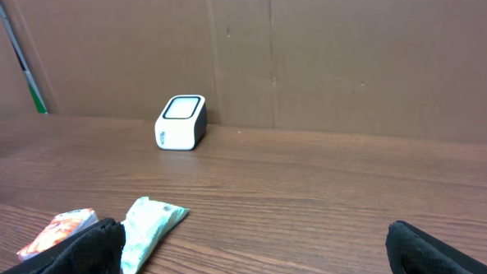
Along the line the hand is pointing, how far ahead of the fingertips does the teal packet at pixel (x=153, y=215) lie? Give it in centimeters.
19.9
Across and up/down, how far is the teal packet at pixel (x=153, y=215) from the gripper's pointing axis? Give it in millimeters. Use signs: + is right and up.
-140, -169
